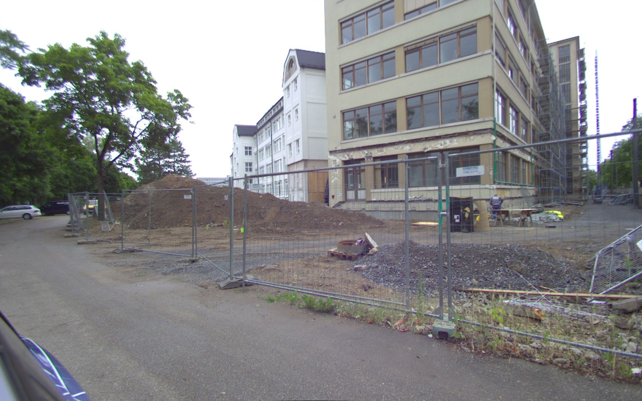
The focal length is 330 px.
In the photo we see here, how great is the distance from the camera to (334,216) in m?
17.9

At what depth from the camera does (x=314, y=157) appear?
4144 centimetres

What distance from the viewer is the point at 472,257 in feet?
20.5

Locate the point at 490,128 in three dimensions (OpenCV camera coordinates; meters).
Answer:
(11.15, -4.44, 21.37)

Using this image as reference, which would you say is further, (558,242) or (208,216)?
(208,216)

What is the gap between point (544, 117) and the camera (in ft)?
126

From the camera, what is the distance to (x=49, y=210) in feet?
150

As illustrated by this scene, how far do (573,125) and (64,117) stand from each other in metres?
74.3

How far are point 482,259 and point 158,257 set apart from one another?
344 inches

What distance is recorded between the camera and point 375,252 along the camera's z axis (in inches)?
300

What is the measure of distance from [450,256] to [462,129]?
1854 centimetres

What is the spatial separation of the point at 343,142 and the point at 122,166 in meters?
17.3

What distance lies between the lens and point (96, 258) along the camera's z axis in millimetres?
9936

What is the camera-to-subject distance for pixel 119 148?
2235 centimetres

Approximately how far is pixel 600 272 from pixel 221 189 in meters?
21.7

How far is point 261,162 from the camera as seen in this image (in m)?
75.9

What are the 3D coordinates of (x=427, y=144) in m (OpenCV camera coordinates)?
(8.01, -3.83, 23.99)

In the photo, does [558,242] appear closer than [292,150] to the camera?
Yes

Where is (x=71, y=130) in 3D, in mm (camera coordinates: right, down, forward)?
(-14012, -3863, 19136)

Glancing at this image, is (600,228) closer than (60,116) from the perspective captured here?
Yes

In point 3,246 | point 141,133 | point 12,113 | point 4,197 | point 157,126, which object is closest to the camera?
point 3,246

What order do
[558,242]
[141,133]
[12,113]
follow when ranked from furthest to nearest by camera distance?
1. [12,113]
2. [141,133]
3. [558,242]

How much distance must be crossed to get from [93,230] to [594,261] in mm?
21328
